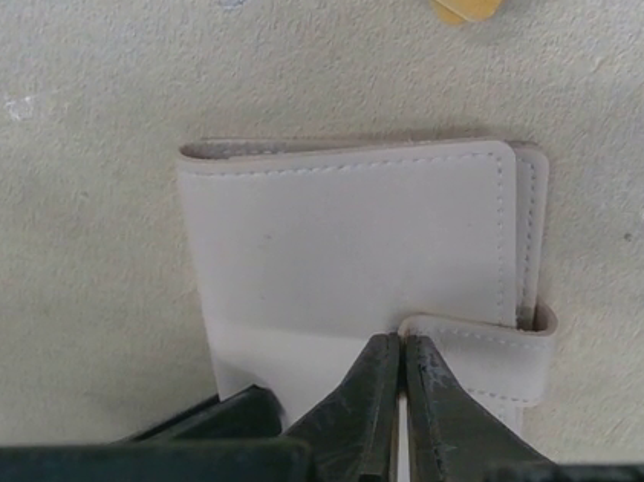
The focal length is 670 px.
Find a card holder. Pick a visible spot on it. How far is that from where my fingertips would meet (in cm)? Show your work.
Where the fingertips would meet: pixel (404, 356), depth ≈ 14.8 cm
Card holder: pixel (361, 237), depth ≈ 15.3 cm
Forward = object depth - fingertip depth = 15.3 - 14.8 = 0.5 cm
Right of the fingertips ≈ -1.0 cm
Down from the fingertips ≈ -2.6 cm
Distance = √(forward² + right² + down²) = √(0.5² + (-1.0)² + (-2.6)²) = 2.8 cm
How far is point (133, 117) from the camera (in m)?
0.147
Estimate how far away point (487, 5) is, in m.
0.115
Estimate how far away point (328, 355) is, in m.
0.167
